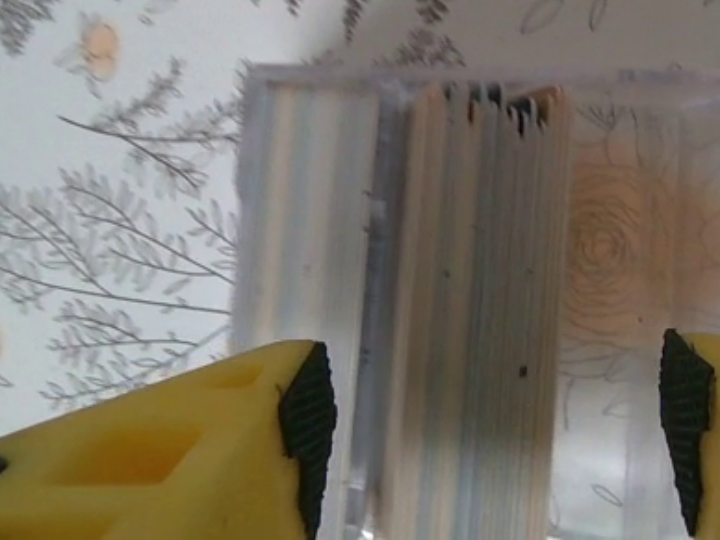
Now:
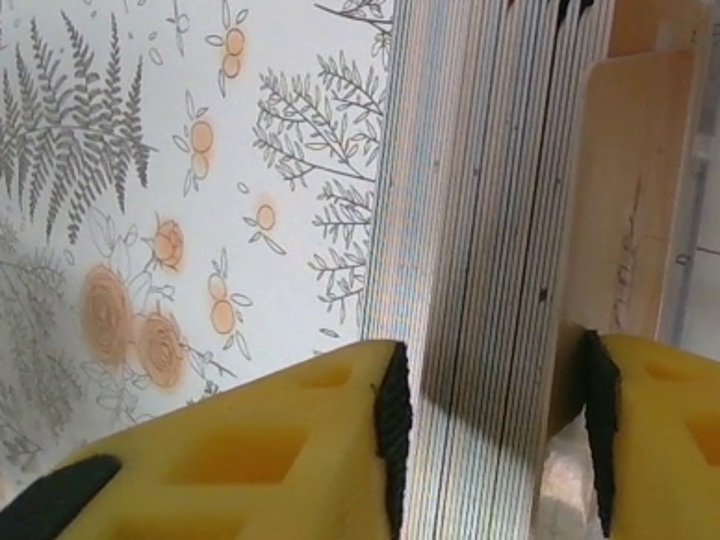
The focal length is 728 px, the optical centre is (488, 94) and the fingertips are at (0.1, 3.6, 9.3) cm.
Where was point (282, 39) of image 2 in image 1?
[17, 152]
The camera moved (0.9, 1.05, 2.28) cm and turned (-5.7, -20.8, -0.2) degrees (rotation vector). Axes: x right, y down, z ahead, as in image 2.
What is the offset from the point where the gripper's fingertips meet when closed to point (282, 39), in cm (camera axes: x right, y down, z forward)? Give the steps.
In image 1: (17, 152)
Lens distortion: too large to triangulate
Estimated depth ≈ 22.5 cm
Right of the camera = (x - centre x) × depth / focal length = (282 - 488) × 22.5 / 728 = -6.4 cm
Down from the camera = (y - centre y) × depth / focal length = (39 - 94) × 22.5 / 728 = -1.7 cm
Offset = (right, down, depth) - fingertips = (-6.4, -1.7, 22.5) - (0.1, 3.6, 9.3) = (-6.5, -5.3, 13.2) cm
If I closed now, would that point be between the fingertips? no
